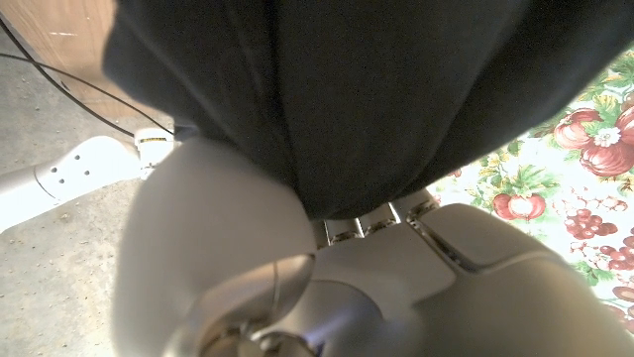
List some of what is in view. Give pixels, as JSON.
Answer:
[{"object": "shorts", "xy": [327, 89]}]

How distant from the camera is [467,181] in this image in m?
0.613

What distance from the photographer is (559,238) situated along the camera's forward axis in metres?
0.461

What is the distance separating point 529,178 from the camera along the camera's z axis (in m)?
0.484

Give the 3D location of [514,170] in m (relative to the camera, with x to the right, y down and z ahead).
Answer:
(0.457, -0.041, 0.510)

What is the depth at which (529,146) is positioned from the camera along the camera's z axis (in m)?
0.476

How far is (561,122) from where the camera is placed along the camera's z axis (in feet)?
1.390

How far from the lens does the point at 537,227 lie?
483 mm

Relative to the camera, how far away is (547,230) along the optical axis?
47.1 centimetres

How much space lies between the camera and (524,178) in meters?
0.492
